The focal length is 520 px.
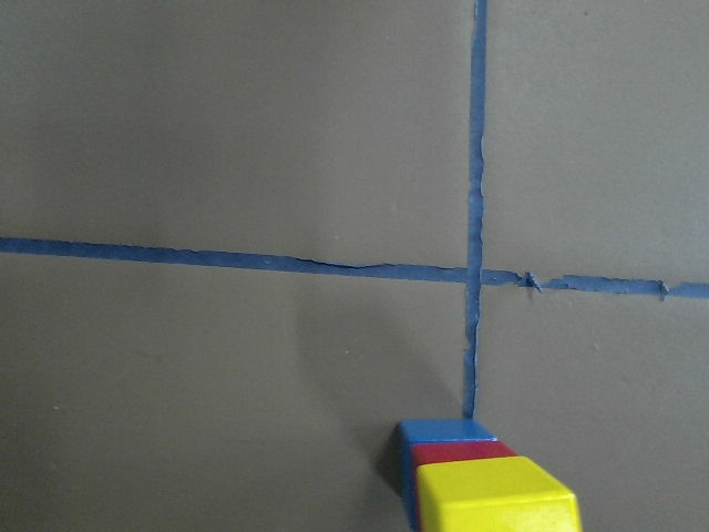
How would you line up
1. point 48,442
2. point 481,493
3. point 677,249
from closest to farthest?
point 481,493 < point 48,442 < point 677,249

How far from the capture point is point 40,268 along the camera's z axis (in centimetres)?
32.6

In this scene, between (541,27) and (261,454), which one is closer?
(261,454)

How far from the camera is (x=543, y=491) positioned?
0.213 metres

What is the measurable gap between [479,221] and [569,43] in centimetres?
13.6

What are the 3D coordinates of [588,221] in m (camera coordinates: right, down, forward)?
(0.153, -0.031, 0.338)

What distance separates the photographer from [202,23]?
1.112ft

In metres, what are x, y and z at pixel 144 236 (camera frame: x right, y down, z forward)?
(-0.134, -0.021, 0.329)

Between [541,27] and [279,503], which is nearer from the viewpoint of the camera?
[279,503]

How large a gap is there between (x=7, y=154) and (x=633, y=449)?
1.459ft

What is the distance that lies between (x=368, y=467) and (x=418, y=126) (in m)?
0.221

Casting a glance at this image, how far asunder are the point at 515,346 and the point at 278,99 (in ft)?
0.729

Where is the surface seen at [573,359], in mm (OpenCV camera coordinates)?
(141, 58, 332)

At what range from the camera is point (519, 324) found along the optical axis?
1.091ft

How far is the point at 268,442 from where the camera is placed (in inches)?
12.72

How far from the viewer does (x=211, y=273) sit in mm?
329

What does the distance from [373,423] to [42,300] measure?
22.3 cm

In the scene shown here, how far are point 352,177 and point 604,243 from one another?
17.0cm

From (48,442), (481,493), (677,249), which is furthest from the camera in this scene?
(677,249)

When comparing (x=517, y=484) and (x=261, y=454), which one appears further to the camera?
(x=261, y=454)

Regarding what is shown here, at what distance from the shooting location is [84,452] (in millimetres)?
318

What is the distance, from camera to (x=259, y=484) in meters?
0.321

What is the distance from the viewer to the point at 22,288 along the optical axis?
325mm
